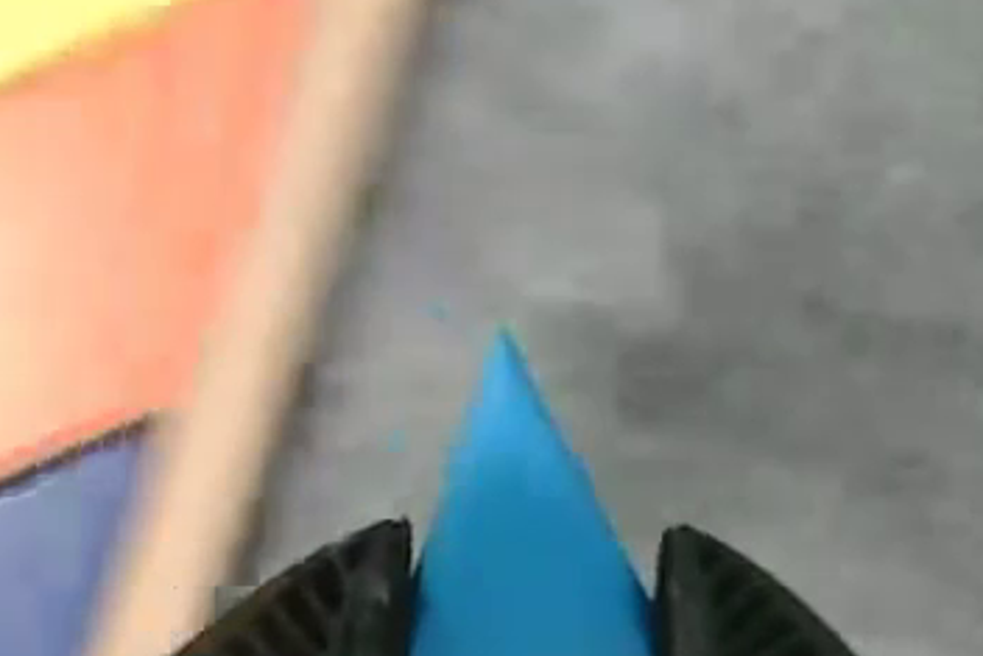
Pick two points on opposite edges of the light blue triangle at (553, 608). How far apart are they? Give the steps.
Physical size ≈ 2.3 cm
Edge pixels: (417, 561), (649, 642)
Size in pixels = √((649 − 417)² + (642 − 561)²) = 246 px
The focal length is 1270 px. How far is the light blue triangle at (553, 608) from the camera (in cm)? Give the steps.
Distance from the camera = focal length × physical size / size in pixels = 1270 × 2.3 / 246 = 11.9 cm
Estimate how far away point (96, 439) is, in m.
0.14
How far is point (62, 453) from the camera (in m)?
0.14
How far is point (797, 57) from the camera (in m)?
0.14
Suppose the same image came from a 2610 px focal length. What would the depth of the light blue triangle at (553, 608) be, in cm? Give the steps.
Distance from the camera = focal length × physical size / size in pixels = 2610 × 2.3 / 246 = 24.4 cm
